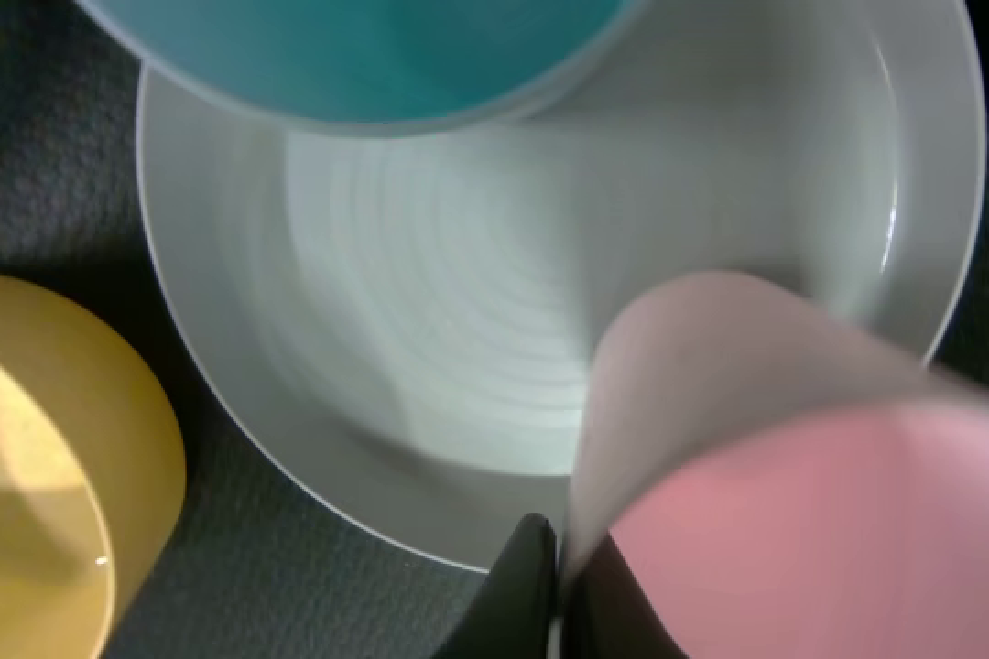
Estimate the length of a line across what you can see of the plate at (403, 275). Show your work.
True size: about 18.5 cm
Opposite edges: (183, 336), (974, 229)
Size in pixels = sqrt((974 - 183)^2 + (336 - 229)^2) = 798 px
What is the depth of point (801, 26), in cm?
13.5
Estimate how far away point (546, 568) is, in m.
0.076
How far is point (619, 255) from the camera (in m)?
0.154
